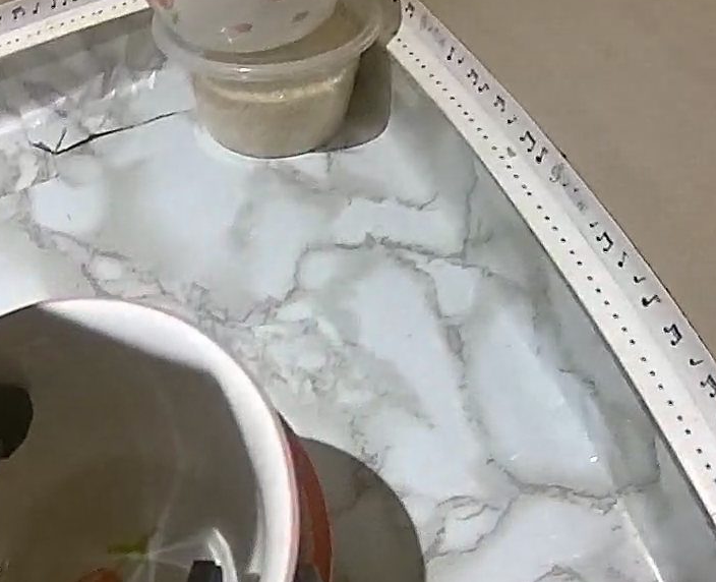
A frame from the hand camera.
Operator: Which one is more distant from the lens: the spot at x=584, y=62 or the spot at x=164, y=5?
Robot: The spot at x=164, y=5.
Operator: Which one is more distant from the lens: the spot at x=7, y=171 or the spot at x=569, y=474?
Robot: The spot at x=7, y=171.
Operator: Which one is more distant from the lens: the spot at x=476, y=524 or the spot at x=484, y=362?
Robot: The spot at x=484, y=362.
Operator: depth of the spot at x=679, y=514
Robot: Approximately 256 mm.
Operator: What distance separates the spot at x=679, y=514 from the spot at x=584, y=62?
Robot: Approximately 168 mm.
